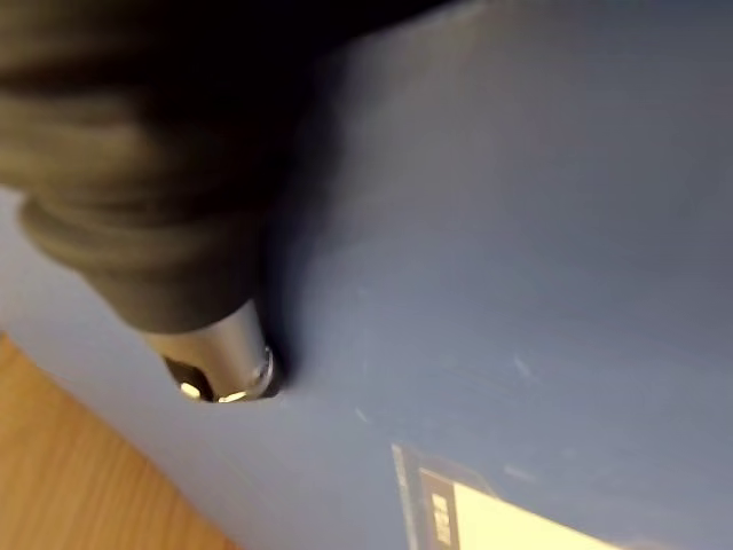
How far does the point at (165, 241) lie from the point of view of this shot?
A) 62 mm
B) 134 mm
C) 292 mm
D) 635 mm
A
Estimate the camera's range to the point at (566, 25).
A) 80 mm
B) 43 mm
B
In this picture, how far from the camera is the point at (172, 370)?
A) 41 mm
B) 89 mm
B
